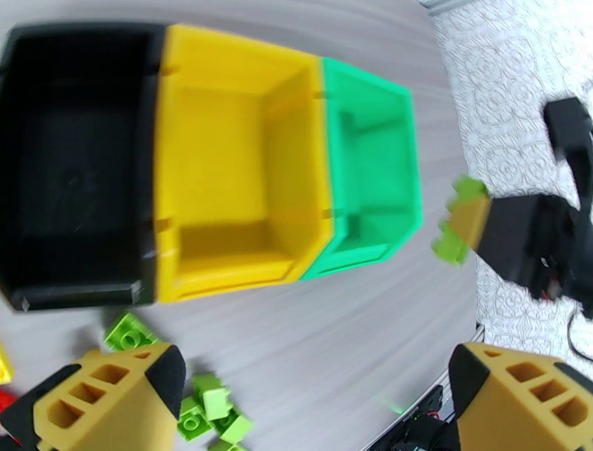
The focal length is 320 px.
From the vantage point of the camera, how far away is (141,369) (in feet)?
0.23

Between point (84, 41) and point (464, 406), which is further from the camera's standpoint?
point (84, 41)

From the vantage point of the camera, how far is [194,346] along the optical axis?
9.59 inches

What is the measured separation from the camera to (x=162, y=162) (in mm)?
155

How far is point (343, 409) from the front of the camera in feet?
1.14

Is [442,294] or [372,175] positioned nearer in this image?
[372,175]

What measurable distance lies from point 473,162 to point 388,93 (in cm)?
39.8

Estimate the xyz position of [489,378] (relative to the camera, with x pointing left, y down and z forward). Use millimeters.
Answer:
(-53, 43, 66)

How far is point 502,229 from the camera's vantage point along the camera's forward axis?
0.524 ft

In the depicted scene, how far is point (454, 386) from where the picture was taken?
0.09 m

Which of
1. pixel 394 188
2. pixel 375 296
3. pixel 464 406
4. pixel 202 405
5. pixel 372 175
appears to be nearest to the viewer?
pixel 464 406

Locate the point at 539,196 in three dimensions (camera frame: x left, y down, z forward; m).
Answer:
(-0.145, -0.017, 0.142)

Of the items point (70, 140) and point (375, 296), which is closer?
point (70, 140)

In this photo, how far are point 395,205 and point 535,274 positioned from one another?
175mm

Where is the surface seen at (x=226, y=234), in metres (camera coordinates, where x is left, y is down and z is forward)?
(0.058, 0.007, 0.257)

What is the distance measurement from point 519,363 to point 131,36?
0.776 ft

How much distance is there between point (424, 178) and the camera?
44.0 centimetres

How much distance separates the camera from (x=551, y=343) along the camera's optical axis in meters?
0.48

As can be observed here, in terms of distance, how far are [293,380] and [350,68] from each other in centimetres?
30.6

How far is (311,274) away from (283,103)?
145mm

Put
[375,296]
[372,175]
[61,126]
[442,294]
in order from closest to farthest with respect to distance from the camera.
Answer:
[61,126] < [372,175] < [375,296] < [442,294]

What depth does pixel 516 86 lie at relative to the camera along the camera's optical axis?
0.43m
